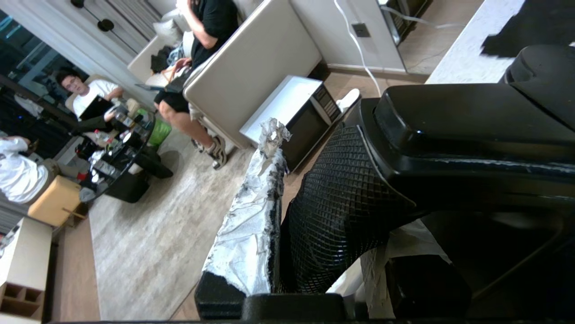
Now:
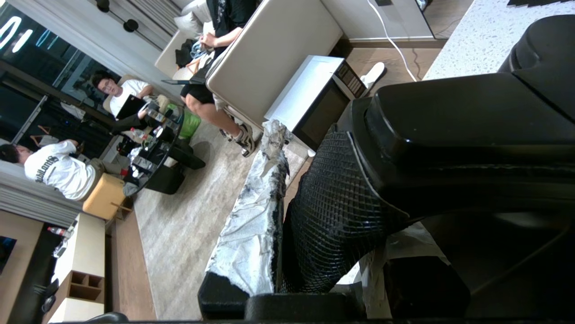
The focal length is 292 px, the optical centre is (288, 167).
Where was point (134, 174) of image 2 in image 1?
[94, 179]
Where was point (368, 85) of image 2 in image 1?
[343, 110]
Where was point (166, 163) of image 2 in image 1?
[130, 169]
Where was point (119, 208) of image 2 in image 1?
[71, 214]
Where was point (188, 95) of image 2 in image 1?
[162, 102]
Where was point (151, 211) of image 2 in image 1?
[108, 220]
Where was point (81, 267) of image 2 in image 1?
[17, 278]
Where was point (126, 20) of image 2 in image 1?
[102, 19]
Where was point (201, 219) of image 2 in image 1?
[164, 231]
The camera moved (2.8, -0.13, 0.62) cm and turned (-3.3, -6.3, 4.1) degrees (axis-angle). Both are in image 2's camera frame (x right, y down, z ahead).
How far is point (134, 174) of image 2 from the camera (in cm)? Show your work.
Same point in image 1: (94, 179)
Lens distortion: small
With the camera's turn undone = (94, 179) rotated by (3.3, 6.3, -4.1) degrees = (138, 174)
Parallax in x = 138 - 134 = 4 px, too small to triangulate
Depth by eye ~ 284.5 cm
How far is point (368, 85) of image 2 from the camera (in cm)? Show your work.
Same point in image 1: (343, 110)
Lens distortion: small
With the camera's turn undone = (343, 110) rotated by (3.3, 6.3, -4.1) degrees = (373, 85)
Parallax in x = 373 - 368 = 5 px, too small to triangulate
Depth by eye ~ 170.7 cm
